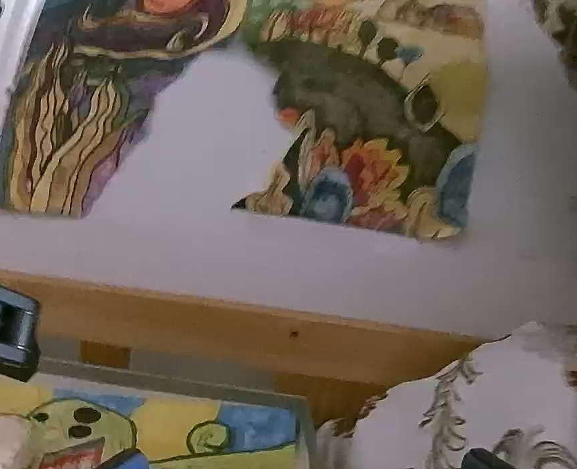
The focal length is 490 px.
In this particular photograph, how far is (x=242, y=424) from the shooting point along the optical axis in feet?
1.302

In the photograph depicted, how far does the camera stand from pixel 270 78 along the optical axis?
52.1 cm

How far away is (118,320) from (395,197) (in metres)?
0.302

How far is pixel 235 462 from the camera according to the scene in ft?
1.167

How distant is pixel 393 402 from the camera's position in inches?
14.10

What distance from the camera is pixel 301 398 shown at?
1.335 ft

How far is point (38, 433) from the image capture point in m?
0.348

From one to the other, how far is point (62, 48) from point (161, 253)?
28.2 centimetres

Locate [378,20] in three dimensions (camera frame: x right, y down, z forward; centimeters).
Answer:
(9.6, -24.3, 52.1)

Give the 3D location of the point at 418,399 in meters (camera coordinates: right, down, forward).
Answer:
(0.094, 0.117, 0.340)

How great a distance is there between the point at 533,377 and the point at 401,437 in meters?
0.100

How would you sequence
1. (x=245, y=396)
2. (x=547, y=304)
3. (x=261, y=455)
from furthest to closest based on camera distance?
(x=547, y=304), (x=245, y=396), (x=261, y=455)

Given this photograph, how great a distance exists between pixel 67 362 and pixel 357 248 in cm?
30.4

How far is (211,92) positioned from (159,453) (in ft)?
1.190

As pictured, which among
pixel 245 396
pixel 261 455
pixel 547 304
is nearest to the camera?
pixel 261 455

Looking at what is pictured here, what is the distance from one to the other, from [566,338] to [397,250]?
0.218 meters

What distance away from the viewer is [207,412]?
1.327 feet

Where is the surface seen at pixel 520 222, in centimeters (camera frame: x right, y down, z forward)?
(25.2, -2.1, 51.0)

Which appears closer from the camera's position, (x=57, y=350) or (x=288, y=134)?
(x=57, y=350)

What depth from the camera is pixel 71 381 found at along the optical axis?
41.3cm

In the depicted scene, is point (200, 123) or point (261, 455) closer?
point (261, 455)

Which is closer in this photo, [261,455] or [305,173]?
[261,455]

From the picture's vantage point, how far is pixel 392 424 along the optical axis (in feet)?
1.098
